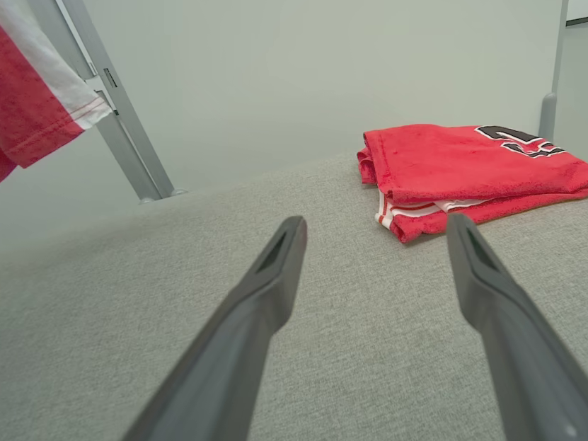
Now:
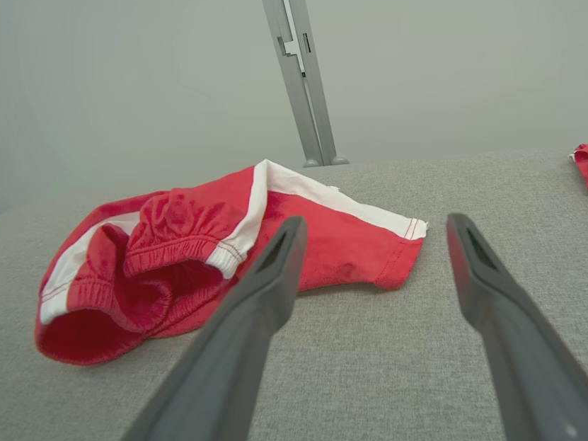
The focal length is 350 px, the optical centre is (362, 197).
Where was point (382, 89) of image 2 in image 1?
[206, 116]
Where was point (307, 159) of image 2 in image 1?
[141, 198]
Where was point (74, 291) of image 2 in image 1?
out of view
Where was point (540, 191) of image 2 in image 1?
[329, 192]
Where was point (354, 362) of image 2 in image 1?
[129, 396]
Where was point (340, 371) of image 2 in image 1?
[114, 408]
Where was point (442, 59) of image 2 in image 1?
[260, 81]
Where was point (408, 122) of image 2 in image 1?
[242, 145]
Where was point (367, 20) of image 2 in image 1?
[174, 50]
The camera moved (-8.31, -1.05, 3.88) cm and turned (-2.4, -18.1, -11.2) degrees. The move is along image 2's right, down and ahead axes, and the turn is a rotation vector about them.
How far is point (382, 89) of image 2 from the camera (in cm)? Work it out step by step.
Same point in image 1: (206, 116)
Lens distortion: small
With the camera's turn undone = (206, 116) rotated by (2.4, 18.1, 11.2) degrees = (342, 91)
Parallax in x = 342 - 382 = -40 px
Pixels from centre = 342 - 362 = -20 px
Depth = (focal length × move right - pixels from centre × move ahead) / parallax = (350 × (-8.31) - (-20) × 3.88) / (-40) = (-2908.5 - (-77.6)) / (-40) = -2830.9 / (-40) = 70.8 cm
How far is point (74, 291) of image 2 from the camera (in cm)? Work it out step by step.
Same point in image 1: out of view, so can't triangulate
Estimated depth ≈ 19.1 cm
